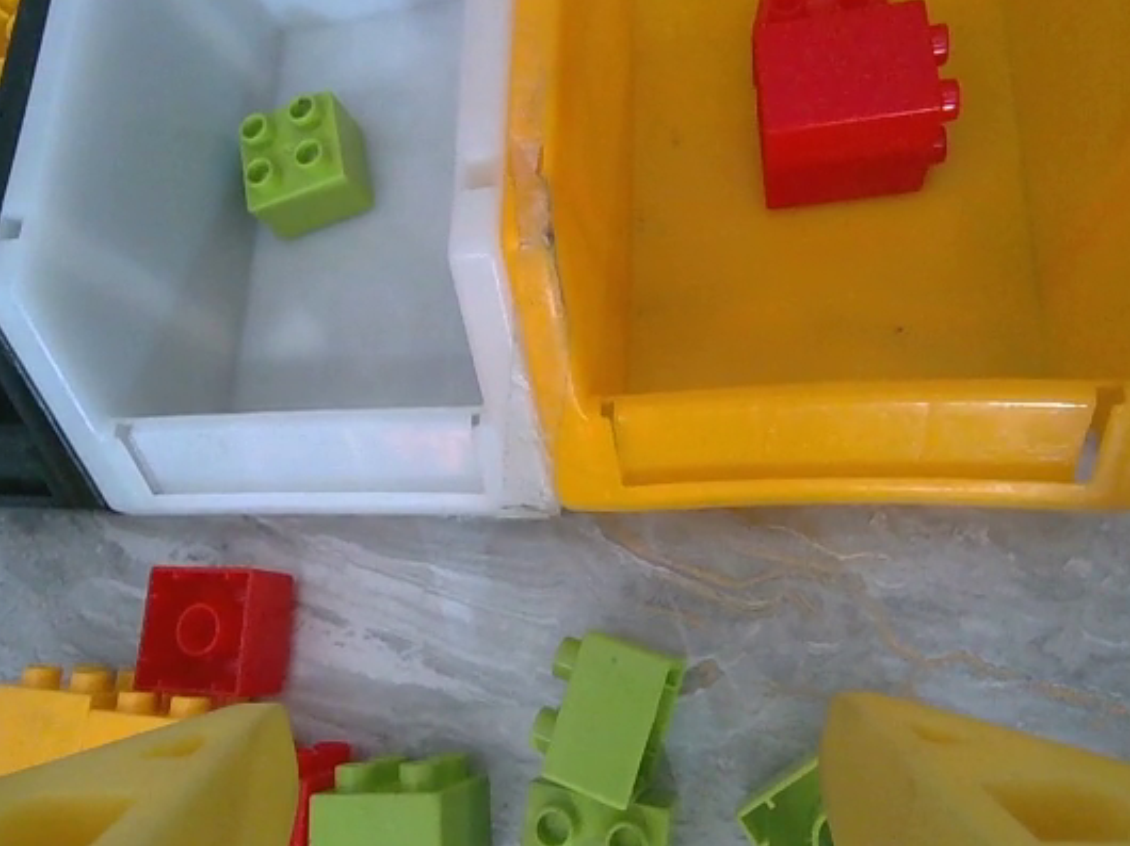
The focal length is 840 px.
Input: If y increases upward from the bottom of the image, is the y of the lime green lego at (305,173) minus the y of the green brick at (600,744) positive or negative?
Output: Positive.
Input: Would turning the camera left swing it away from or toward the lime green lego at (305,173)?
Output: Toward.
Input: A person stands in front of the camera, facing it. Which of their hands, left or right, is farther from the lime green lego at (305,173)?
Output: Left.
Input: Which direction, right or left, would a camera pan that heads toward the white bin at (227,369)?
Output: Left.
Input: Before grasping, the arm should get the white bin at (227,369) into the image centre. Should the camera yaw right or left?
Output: Left.
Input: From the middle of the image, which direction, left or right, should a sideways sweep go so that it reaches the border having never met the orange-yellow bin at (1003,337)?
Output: Left.
